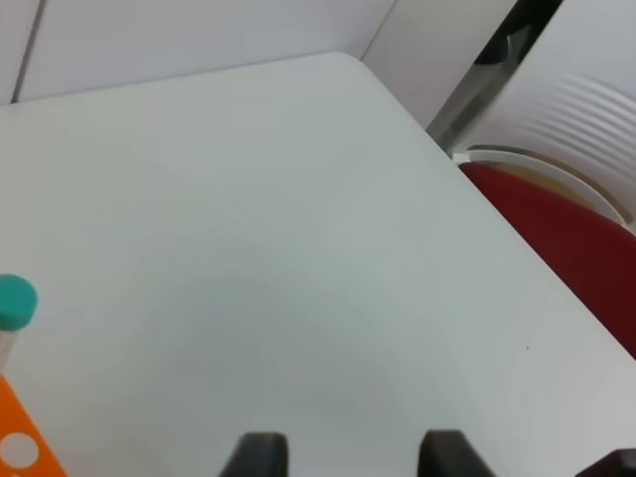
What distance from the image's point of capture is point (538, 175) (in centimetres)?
140.0

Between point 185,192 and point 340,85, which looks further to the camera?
point 340,85

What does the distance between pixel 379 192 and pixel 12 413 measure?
400 millimetres

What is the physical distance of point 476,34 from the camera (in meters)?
1.050

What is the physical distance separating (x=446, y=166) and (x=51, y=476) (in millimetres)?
510

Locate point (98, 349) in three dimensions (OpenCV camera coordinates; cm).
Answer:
(-11.8, 6.0, 46.5)

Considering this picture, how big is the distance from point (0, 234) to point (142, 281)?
0.082 metres

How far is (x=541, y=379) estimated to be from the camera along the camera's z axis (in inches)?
25.33

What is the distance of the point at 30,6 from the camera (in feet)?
1.615

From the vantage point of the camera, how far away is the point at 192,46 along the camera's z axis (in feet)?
2.089

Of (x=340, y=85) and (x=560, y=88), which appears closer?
(x=340, y=85)

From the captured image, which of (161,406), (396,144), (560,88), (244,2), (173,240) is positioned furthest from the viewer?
(560,88)

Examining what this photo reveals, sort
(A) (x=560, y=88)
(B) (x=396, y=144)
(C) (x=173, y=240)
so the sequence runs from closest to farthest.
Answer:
(C) (x=173, y=240)
(B) (x=396, y=144)
(A) (x=560, y=88)

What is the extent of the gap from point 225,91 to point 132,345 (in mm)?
266

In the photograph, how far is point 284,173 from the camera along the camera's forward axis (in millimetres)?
648

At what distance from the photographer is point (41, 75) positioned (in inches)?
21.65

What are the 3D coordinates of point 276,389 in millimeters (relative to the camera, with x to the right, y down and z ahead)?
(-25, 90, 509)

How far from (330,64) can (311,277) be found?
275mm

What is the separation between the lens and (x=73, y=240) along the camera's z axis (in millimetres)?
507

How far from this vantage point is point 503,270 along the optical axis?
0.715 m

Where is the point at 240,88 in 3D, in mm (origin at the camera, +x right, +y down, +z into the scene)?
(-61, -119, 693)

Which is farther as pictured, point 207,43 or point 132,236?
point 207,43

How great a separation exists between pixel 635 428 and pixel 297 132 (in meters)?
0.351
